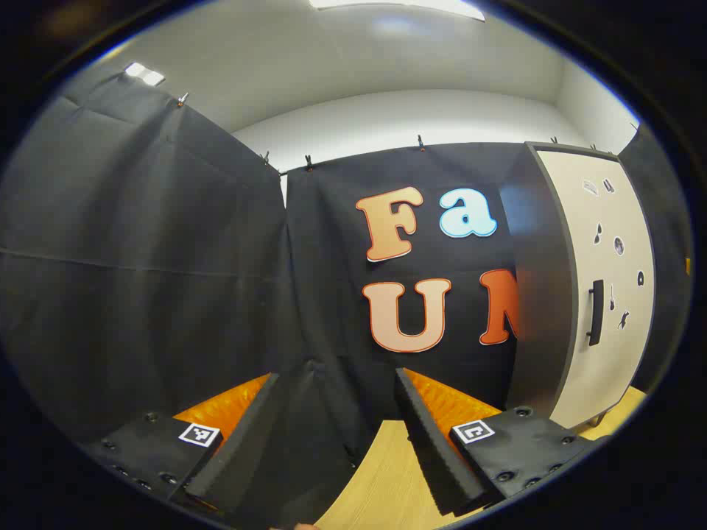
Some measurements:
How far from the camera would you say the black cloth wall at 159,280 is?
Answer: 0.375 m
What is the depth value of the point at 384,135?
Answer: 1.487 m
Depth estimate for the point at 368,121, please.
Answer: 1.539 m
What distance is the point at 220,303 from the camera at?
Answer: 0.562 m
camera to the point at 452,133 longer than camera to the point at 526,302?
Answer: Yes
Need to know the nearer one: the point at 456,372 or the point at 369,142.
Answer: The point at 456,372
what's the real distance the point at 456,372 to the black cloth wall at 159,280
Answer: 1.020 m
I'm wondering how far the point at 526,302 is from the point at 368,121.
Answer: 1.751 m
